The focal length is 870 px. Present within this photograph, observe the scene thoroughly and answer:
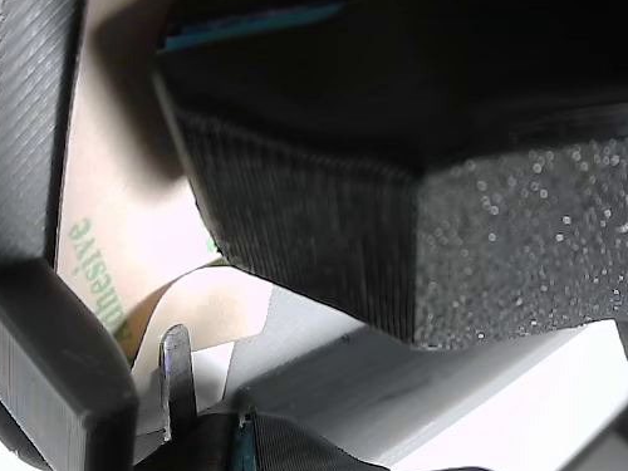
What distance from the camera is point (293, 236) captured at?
0.075 m

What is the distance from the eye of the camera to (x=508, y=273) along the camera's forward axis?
0.235 feet

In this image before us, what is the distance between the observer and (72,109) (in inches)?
2.97

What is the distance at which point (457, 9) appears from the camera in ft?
0.211

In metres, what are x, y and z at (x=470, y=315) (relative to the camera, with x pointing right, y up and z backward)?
(0.014, -0.007, -0.077)

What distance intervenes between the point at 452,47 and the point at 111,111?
0.034 metres

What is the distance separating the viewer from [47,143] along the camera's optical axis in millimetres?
77

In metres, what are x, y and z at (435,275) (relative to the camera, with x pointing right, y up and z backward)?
(0.010, -0.003, -0.070)

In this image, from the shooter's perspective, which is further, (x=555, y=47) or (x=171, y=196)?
(x=171, y=196)

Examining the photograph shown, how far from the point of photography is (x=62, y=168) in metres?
0.081

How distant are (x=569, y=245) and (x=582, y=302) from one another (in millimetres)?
11

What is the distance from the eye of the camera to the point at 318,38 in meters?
0.067

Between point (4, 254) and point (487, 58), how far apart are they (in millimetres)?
50

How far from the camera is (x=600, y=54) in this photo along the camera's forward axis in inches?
2.34

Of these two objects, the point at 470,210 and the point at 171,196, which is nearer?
the point at 470,210

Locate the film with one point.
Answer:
(157,236)

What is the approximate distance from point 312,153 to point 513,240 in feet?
0.057
